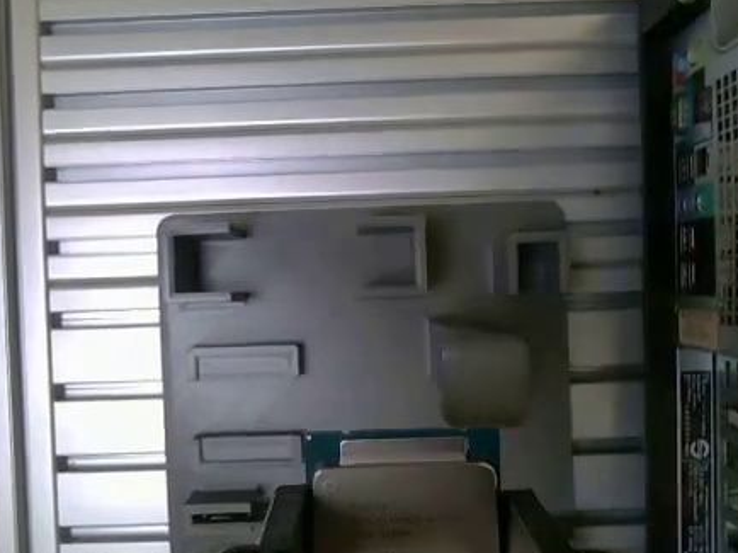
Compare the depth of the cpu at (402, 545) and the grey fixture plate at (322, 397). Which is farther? grey fixture plate
